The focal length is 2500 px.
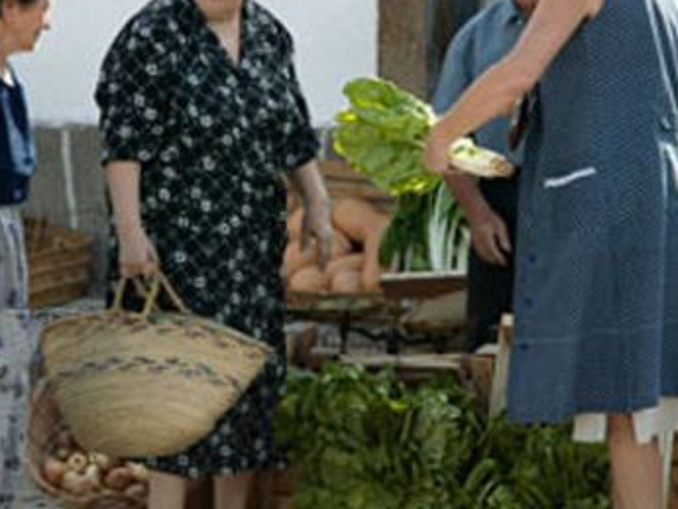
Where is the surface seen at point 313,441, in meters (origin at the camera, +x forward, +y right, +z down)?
(6.77, -0.07, 0.51)

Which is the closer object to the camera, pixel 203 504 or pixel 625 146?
pixel 625 146

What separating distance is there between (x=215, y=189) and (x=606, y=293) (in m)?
1.19

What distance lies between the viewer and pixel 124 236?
6366 millimetres

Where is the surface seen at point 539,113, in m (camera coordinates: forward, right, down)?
(5.99, 0.48, -0.34)

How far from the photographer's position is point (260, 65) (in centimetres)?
662

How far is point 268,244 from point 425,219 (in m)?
1.48

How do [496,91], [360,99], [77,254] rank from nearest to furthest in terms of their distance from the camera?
[496,91] < [360,99] < [77,254]

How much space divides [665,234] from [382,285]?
2172mm

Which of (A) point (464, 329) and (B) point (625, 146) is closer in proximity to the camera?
(B) point (625, 146)

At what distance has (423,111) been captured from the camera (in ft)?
22.8

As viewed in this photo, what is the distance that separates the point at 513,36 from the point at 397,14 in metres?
2.07

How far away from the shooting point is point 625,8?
5813mm

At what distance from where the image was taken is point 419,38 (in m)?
8.99

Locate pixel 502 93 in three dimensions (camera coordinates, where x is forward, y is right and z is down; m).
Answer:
(5.79, 0.38, -0.37)

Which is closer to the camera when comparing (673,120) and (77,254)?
(673,120)

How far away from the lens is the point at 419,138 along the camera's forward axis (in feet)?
22.6

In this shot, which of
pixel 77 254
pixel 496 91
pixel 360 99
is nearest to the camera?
pixel 496 91

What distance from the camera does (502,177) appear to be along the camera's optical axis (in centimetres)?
713

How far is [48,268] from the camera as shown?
352 inches

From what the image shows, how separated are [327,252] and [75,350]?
83cm

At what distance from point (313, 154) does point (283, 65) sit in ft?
0.83

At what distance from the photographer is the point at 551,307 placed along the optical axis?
593 centimetres
